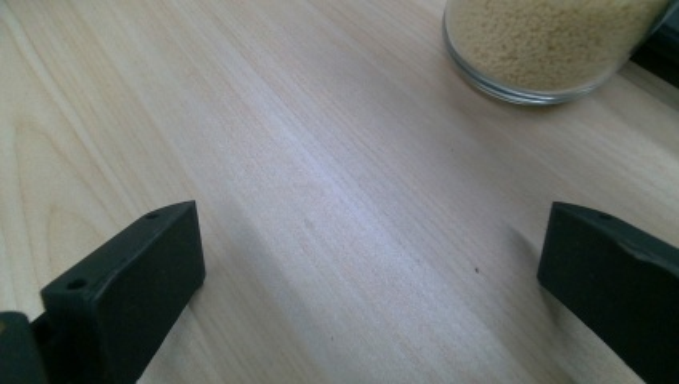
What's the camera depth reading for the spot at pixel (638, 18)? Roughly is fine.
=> 12cm
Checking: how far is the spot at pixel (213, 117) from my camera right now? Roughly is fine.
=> 16cm
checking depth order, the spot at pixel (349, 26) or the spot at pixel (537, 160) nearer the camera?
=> the spot at pixel (537, 160)
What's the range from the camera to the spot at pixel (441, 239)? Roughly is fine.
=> 14cm
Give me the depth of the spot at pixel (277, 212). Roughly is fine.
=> 14cm
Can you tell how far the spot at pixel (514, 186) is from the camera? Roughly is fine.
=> 15cm
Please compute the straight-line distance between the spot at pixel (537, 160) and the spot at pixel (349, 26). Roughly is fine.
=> 12cm
